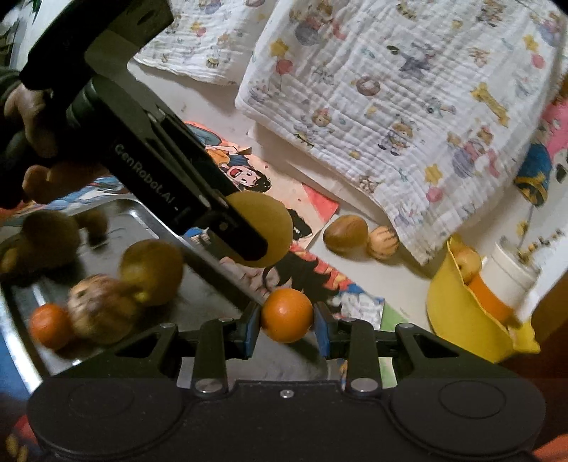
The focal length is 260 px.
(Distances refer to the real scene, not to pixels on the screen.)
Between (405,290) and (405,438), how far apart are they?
14.88 inches

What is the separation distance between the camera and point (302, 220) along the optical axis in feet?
1.335

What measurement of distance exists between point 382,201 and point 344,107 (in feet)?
0.520

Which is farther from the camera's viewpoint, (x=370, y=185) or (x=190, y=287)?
(x=370, y=185)

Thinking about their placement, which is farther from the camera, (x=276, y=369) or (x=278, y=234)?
(x=276, y=369)

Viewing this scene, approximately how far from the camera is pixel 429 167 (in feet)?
1.091

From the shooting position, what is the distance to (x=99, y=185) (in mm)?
266

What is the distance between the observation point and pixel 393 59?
299 mm

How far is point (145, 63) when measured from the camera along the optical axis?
0.481m

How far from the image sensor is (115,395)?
0.143 ft

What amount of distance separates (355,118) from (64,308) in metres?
0.422

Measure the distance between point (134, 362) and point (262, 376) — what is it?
6.15 inches

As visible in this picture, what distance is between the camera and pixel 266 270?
28.8 centimetres

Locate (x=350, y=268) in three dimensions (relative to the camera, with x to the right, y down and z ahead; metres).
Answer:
(0.088, 0.033, 0.363)

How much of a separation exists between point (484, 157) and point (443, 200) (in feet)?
0.300

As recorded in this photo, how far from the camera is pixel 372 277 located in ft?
1.215

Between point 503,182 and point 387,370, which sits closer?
point 387,370

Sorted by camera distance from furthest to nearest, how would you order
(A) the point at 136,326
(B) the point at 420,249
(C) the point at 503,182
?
1. (B) the point at 420,249
2. (C) the point at 503,182
3. (A) the point at 136,326

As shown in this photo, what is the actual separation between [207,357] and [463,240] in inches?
17.15

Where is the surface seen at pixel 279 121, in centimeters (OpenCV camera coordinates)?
(-1.2, -19.5, 38.8)

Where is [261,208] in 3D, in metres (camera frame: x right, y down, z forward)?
(-0.018, -0.025, 0.179)

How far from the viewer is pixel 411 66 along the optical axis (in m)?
0.293

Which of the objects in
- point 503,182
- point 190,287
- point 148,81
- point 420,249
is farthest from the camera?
point 148,81
